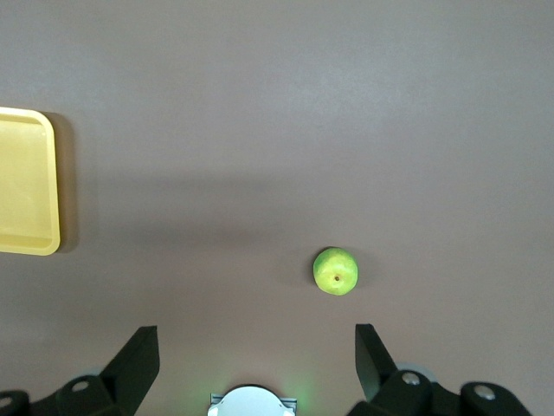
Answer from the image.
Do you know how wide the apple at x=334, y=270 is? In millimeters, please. Approx. 79 mm
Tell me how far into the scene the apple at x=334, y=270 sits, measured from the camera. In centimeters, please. Approx. 58.6 cm
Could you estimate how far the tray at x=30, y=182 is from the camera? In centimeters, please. Approx. 61.9 cm
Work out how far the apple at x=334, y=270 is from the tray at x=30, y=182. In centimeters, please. Approx. 58.3 cm
